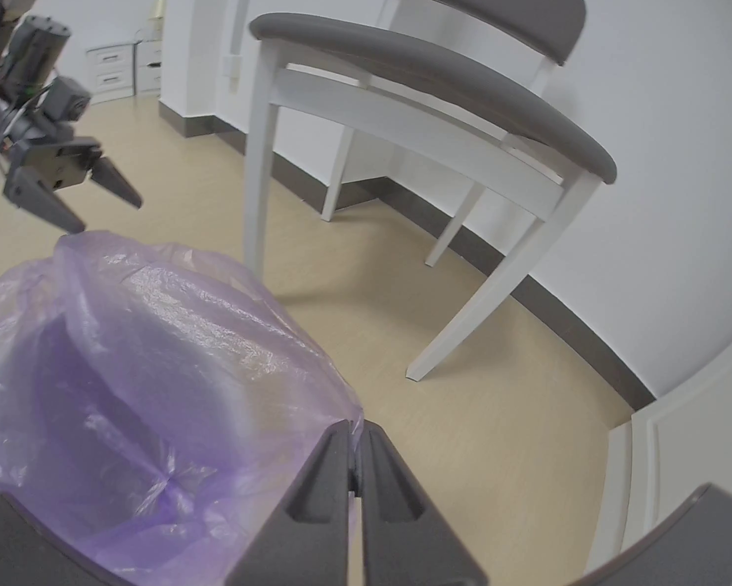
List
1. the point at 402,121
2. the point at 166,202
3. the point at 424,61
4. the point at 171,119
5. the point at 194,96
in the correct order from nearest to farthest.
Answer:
the point at 424,61
the point at 402,121
the point at 166,202
the point at 194,96
the point at 171,119

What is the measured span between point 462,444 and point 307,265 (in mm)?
489

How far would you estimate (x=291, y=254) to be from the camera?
0.589m

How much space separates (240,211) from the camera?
0.641 m

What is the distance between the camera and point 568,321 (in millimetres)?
684

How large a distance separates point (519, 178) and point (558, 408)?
0.605m

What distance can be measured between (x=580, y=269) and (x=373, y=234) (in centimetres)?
62.1

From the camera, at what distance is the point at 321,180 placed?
2.220ft

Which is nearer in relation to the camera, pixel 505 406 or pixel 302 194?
pixel 505 406

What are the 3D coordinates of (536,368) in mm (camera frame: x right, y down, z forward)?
(450, 197, 587)

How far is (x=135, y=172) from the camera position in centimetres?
62.3

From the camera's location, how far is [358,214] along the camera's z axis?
800mm

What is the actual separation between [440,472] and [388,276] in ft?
1.443

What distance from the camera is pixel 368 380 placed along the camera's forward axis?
0.436m

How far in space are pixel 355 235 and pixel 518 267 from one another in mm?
511

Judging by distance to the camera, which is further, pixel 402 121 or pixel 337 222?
pixel 337 222

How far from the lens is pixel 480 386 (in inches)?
19.65

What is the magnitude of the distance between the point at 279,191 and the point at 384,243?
37.8cm

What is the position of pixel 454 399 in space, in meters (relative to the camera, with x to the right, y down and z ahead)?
(0.172, 0.204, 0.460)

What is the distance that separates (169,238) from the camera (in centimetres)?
49.8

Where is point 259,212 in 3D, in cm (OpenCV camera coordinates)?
(-14.5, -11.0, 32.2)

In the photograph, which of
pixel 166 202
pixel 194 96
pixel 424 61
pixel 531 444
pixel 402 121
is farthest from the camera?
pixel 194 96

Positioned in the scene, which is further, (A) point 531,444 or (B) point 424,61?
(A) point 531,444
